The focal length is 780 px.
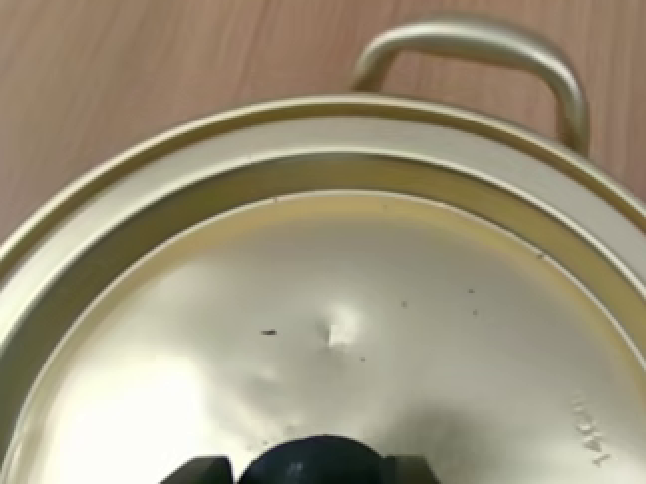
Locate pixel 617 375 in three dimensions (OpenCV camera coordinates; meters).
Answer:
(0.056, 0.025, 0.142)

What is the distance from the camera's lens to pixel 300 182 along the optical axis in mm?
161

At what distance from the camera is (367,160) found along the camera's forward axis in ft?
0.517

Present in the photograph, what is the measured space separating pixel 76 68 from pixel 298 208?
0.479 feet

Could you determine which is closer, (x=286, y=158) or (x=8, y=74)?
(x=286, y=158)

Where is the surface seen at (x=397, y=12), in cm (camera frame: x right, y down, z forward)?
(2.6, -7.8, 26.8)

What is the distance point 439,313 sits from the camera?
0.492 feet

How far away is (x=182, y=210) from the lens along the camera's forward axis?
162 mm

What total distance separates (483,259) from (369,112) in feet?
0.125

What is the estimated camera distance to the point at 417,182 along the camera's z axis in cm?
15.8

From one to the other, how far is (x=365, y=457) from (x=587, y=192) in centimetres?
7.0

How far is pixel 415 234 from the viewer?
0.514 ft

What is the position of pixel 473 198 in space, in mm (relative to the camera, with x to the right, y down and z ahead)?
(31, -9, 156)

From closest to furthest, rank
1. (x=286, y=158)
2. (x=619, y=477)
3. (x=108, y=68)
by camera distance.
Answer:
(x=619, y=477), (x=286, y=158), (x=108, y=68)

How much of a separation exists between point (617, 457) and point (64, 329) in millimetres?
110

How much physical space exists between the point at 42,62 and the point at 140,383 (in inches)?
6.36

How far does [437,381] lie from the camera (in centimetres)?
14.6

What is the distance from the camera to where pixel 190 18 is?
0.905 feet

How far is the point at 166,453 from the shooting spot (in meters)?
0.149

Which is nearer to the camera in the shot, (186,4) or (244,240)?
(244,240)

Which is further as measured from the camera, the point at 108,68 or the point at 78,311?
the point at 108,68

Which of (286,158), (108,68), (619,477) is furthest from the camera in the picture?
(108,68)
